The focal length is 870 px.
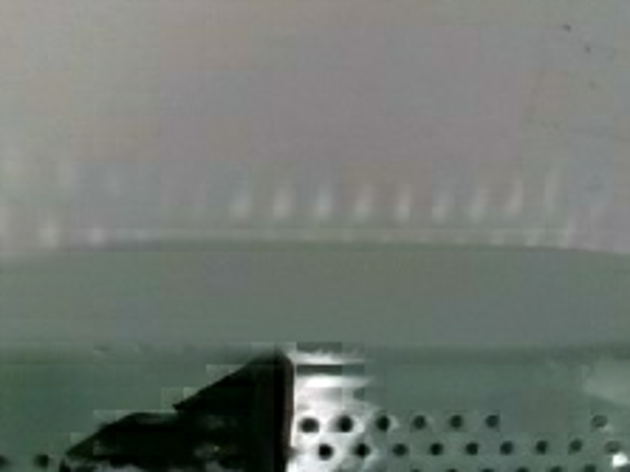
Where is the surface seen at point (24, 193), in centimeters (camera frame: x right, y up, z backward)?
(-6.4, 0.9, -19.2)

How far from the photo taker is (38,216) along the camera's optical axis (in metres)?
0.192

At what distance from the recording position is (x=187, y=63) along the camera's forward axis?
0.188 m

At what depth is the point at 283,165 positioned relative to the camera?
192 millimetres

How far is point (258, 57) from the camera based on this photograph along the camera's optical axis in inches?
7.42

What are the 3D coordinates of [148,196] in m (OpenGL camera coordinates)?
(-0.037, 0.009, -0.192)

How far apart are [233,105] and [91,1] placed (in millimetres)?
37

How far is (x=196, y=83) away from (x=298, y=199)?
0.110ft

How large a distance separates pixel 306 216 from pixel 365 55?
3.8cm

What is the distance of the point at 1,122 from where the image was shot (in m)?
0.189

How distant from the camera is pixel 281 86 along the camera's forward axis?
0.622 ft

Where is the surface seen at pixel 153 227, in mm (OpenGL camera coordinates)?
(-36, 2, -193)

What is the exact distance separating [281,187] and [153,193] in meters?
0.028

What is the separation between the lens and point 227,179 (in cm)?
19.2

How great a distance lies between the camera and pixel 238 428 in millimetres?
123

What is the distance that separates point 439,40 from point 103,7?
0.073m

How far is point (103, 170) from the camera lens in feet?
0.627

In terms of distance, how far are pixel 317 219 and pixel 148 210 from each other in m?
0.038
